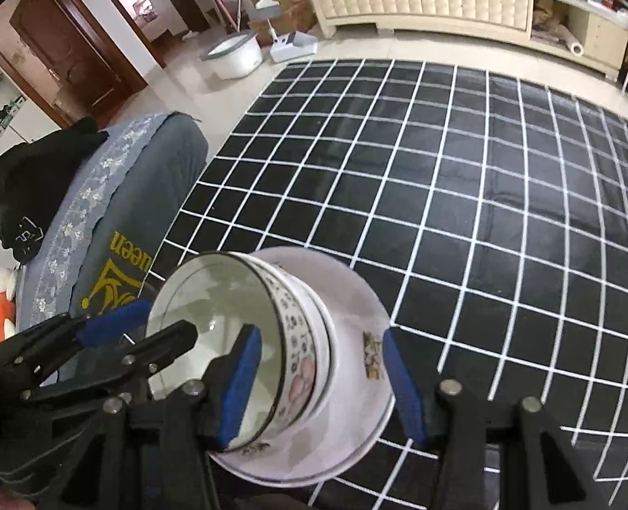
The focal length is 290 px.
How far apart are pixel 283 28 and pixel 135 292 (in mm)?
1586

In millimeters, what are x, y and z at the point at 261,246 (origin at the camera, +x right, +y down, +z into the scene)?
(-54, -9, 296)

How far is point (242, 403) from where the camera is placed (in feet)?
0.277

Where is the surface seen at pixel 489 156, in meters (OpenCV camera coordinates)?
(0.189, -0.108, 0.259)

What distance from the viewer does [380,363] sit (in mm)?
178

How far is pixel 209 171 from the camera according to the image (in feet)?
1.239

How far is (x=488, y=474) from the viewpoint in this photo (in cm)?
14.5

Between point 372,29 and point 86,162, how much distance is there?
153.3 centimetres

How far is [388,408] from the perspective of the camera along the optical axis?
0.159 metres

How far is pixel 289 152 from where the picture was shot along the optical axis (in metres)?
0.342

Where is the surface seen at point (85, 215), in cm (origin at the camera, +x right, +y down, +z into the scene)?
(-50.0, -8.6, 48.0)

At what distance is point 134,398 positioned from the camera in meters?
0.086

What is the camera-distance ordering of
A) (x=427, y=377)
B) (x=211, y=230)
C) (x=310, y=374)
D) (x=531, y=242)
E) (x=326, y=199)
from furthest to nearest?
1. (x=211, y=230)
2. (x=326, y=199)
3. (x=531, y=242)
4. (x=310, y=374)
5. (x=427, y=377)

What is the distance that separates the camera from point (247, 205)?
32.6 centimetres

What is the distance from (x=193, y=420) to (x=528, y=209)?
0.992ft

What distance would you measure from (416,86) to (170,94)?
6.545 ft

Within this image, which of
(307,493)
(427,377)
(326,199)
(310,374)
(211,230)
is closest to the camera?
(427,377)

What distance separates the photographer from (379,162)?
295 mm

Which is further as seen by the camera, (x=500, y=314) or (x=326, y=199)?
(x=326, y=199)

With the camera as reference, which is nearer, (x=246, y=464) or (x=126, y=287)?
(x=246, y=464)

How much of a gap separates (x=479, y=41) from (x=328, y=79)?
1276 mm

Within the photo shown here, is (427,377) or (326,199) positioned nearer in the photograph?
(427,377)

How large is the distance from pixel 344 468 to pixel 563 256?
257 millimetres
